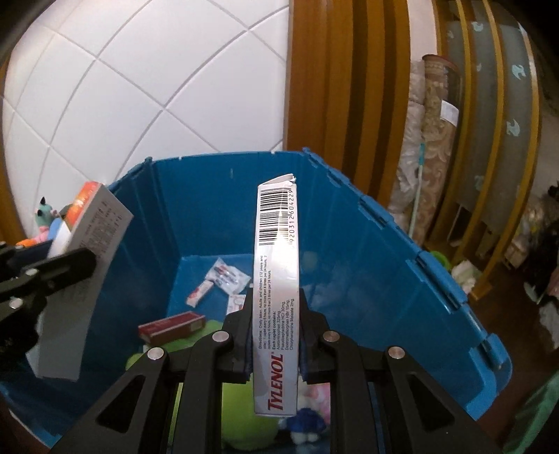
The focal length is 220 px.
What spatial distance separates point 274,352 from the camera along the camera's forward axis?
83 millimetres

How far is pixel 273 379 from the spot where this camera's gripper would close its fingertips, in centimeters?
5.6

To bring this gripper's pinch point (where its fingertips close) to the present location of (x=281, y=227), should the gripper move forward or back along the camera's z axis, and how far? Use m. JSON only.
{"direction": "back", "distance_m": 0.023}

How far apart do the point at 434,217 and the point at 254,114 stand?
3.629 ft

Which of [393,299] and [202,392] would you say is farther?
[393,299]

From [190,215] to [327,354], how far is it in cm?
59.3

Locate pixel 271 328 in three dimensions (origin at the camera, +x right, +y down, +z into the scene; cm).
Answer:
(-0.2, 3.9, 8.8)

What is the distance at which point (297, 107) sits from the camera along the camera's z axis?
64.7cm

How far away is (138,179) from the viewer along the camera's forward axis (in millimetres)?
378

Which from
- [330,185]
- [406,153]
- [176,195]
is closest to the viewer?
[330,185]

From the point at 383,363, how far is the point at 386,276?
0.473 ft

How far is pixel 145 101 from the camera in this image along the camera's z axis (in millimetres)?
596

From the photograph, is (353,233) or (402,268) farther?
(353,233)

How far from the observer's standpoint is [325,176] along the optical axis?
364 mm

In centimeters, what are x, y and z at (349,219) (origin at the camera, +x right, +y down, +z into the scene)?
(10.1, -2.5, 27.8)

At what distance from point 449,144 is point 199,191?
1.083m

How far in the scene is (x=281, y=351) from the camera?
3.28 inches

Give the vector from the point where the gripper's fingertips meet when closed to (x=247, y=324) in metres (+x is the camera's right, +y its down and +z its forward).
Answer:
(-0.013, 0.002, -0.040)

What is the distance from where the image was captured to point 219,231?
0.629 metres

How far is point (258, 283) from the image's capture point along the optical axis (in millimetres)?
97

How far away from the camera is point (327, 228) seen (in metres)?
0.356

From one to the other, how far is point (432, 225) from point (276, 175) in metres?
1.045

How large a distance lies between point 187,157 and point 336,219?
42.1 cm

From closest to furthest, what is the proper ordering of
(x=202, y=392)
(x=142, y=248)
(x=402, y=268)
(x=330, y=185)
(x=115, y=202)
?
(x=202, y=392) → (x=115, y=202) → (x=402, y=268) → (x=330, y=185) → (x=142, y=248)

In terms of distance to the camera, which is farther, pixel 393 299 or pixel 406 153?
pixel 406 153

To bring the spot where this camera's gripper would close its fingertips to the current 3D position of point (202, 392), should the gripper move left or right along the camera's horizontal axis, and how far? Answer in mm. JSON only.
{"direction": "left", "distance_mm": 23}

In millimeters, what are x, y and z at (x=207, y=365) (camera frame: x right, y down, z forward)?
(-23, 44, 62)
